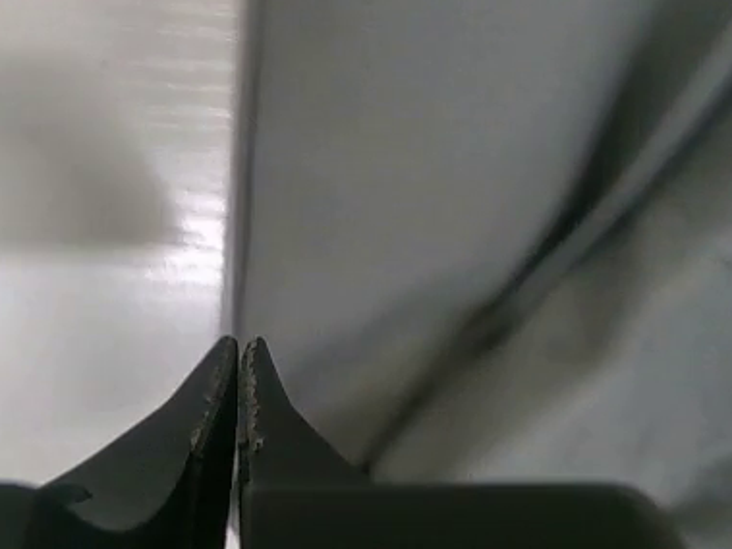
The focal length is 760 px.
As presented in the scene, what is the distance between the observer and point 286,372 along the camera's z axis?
19.2 cm

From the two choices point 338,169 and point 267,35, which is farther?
point 338,169

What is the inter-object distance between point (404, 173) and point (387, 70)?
0.086 ft

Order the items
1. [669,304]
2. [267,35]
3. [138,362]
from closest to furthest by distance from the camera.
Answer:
1. [267,35]
2. [138,362]
3. [669,304]

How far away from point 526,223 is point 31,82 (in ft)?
0.429

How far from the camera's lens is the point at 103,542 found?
41mm

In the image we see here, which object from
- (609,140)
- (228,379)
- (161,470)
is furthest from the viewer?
(609,140)

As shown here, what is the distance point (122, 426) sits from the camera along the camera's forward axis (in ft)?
0.567

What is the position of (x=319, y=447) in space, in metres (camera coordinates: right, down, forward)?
(-0.006, 0.021, 0.092)

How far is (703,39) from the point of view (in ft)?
0.639

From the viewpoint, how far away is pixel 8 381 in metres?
0.151

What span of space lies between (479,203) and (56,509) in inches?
6.57

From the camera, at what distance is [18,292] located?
14.1 cm

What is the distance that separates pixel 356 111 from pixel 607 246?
0.100m

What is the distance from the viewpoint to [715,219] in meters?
0.230

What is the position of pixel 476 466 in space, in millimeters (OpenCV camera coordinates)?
(32, 57, 230)

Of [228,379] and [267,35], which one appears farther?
[267,35]

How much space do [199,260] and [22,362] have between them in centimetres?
4.3

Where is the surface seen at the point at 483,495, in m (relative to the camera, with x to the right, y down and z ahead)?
(0.005, 0.010, 0.035)

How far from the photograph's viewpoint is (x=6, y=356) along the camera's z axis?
0.147m

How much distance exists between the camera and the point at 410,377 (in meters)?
0.219

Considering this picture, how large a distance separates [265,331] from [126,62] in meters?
0.075
